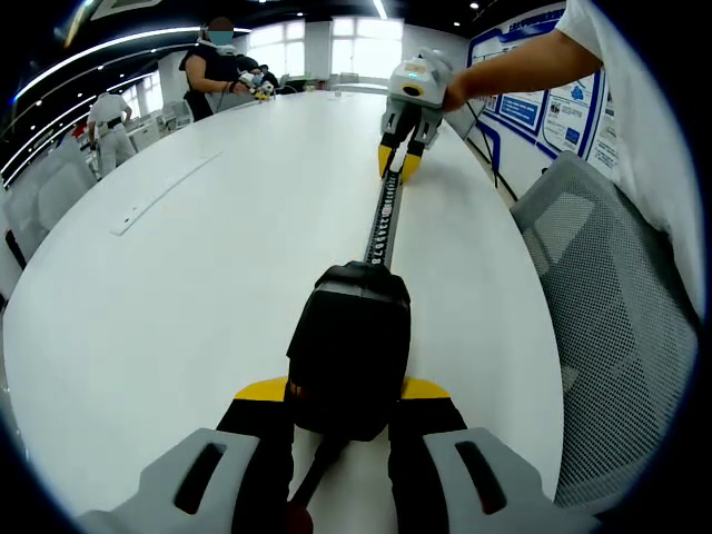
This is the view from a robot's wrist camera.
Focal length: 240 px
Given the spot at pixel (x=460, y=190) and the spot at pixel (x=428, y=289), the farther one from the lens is the spot at pixel (x=460, y=190).
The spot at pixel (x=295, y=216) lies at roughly 26.3 cm from the camera.
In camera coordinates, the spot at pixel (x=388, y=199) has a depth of 27.9 cm.
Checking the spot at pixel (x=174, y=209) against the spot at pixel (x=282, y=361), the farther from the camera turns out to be the spot at pixel (x=174, y=209).
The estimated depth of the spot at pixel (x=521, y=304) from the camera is 19.2 cm.
